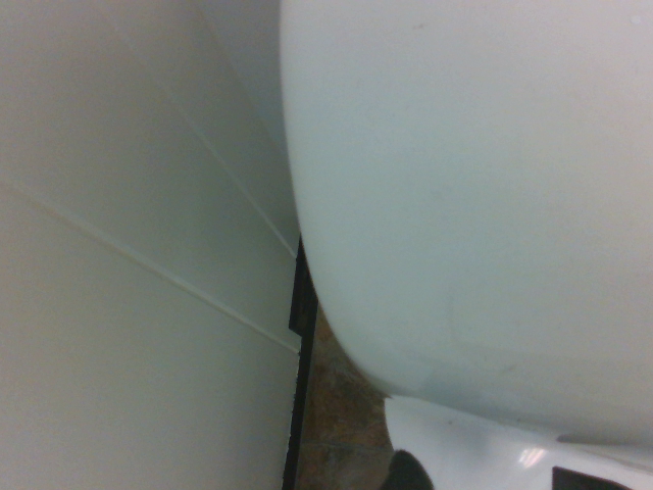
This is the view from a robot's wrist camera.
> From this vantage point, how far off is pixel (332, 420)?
26.7 inches
